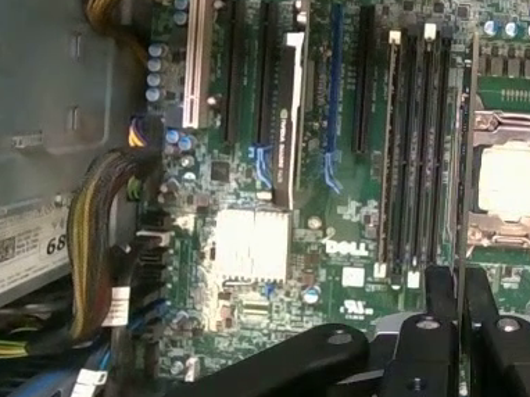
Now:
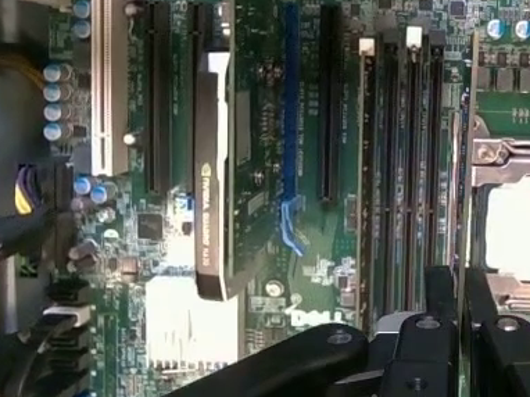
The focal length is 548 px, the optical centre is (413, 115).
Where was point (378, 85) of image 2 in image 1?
[400, 68]
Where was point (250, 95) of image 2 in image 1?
[314, 64]
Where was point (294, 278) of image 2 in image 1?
[330, 215]
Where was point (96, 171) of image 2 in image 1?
[185, 124]
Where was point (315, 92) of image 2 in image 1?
[353, 72]
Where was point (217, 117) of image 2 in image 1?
[293, 77]
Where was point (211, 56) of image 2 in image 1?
[289, 35]
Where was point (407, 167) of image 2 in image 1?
[420, 131]
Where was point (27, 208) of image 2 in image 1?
[140, 145]
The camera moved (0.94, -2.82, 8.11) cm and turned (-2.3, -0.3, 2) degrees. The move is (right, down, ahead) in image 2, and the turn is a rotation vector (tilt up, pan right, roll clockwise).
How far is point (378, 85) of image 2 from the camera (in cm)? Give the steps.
Same point in image 1: (400, 68)
Lens distortion: small
Corrected for the turn = (400, 68) rotated by (2.3, 0.3, -2) degrees = (401, 46)
Shift in y = 46 − 85 = -39 px
Pixels from centre = 46 − 115 = -69 px
Depth = (focal length × move down − pixels from centre × move ahead) / shift = (548 × (-2.82) − (-69) × 8.11) / (-39) = (-1545.36 − (-559.59)) / (-39) = -985.77 / (-39) = 25.3 cm
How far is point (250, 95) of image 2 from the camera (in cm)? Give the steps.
Same point in image 1: (314, 64)
Lens distortion: small
Corrected for the turn = (314, 64) rotated by (2.3, 0.3, -2) degrees = (314, 45)
Shift in x = 314 − 250 = 64 px
Pixels from centre = 314 − 413 = -99 px
Depth = (focal length × move right − pixels from centre × move ahead) / shift = (548 × 0.94 − (-99) × 8.11) / 64 = (515.12 − (-802.89)) / 64 = 1318.01 / 64 = 20.6 cm
